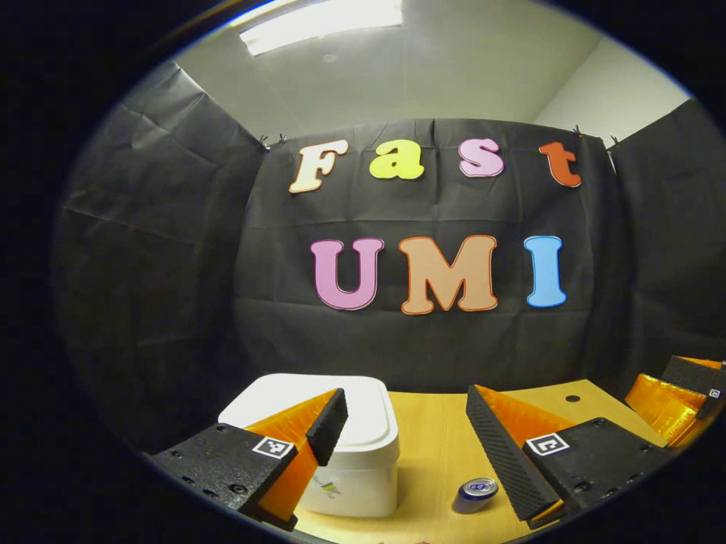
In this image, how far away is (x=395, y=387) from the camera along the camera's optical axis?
823 millimetres

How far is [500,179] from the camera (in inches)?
28.68

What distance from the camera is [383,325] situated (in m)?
0.852

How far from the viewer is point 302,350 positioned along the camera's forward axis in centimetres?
96.5

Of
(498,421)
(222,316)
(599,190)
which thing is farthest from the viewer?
(222,316)

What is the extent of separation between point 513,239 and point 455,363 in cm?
55.5

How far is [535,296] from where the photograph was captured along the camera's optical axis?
26.08 inches

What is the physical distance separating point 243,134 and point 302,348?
1.163 metres

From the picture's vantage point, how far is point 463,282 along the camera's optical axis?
2.518 ft

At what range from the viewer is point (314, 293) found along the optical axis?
3.123 ft

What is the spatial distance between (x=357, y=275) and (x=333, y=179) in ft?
1.570

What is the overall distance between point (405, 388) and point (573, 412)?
0.617 meters

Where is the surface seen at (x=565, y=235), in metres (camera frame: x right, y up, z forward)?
(0.713, 0.157, 0.621)

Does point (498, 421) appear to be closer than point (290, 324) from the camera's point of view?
Yes

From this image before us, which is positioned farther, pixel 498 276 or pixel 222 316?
pixel 222 316

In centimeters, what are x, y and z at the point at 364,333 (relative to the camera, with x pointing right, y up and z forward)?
(0.2, -26.3, 87.4)

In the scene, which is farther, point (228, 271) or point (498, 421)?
point (228, 271)

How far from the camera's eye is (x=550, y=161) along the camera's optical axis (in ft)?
2.103

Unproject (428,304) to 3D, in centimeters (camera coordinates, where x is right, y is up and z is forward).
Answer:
(22.6, -12.8, 80.3)

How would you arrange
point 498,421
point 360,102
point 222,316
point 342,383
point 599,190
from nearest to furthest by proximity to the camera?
1. point 498,421
2. point 342,383
3. point 599,190
4. point 222,316
5. point 360,102

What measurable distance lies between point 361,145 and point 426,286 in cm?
74.8

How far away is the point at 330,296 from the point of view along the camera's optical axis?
930mm

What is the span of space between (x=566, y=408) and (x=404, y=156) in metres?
1.175
